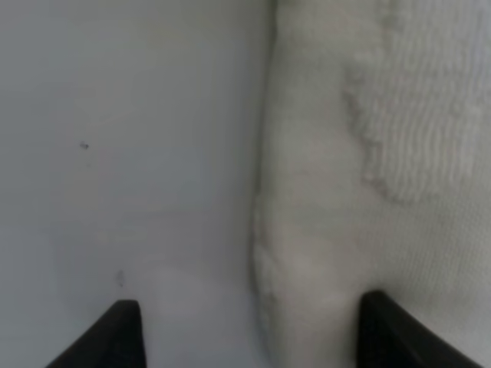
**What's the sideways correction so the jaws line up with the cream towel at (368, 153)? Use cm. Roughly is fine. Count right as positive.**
+2

